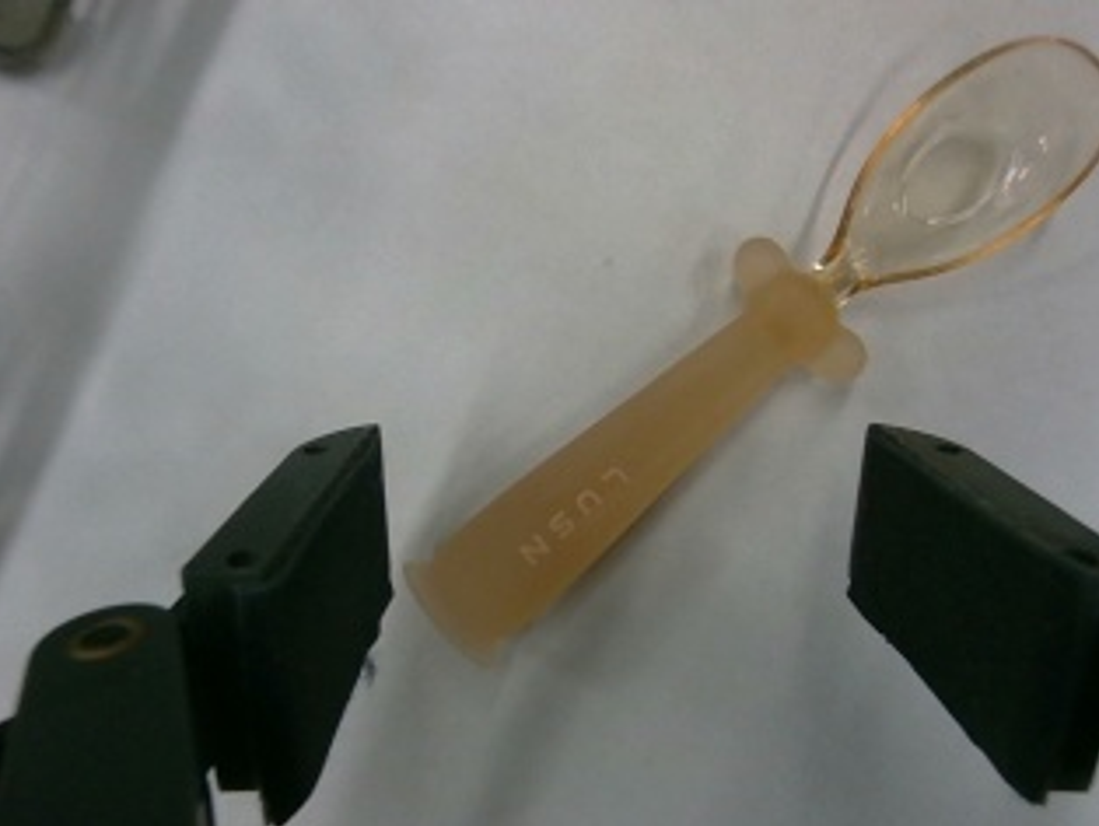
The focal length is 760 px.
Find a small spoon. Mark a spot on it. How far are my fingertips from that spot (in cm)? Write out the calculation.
Where the fingertips would meet: pixel (624, 471), depth ≈ 11.4 cm
Small spoon: pixel (771, 344), depth ≈ 12.6 cm
Forward = object depth - fingertip depth = 12.6 - 11.4 = 1.2 cm
Right of the fingertips ≈ 2.6 cm
Down from the fingertips ≈ -2.0 cm
Distance = √(forward² + right² + down²) = √(1.2² + 2.6² + (-2.0)²) = 3.5 cm
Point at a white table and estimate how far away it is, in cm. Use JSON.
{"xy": [397, 211], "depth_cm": 12.9}
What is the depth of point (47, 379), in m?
0.129
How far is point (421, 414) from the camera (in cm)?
12.9
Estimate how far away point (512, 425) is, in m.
0.129
